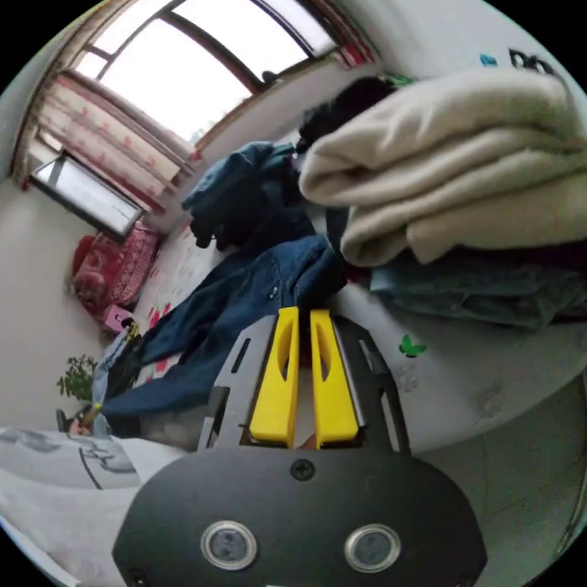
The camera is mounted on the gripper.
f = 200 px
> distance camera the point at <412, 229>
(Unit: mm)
Roughly 158mm
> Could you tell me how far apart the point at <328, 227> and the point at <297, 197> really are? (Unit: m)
Roughly 0.246m
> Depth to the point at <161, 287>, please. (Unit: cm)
Roughly 120.4cm
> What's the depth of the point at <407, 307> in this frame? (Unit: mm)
Roughly 265mm
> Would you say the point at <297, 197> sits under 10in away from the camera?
No
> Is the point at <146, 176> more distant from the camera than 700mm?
Yes
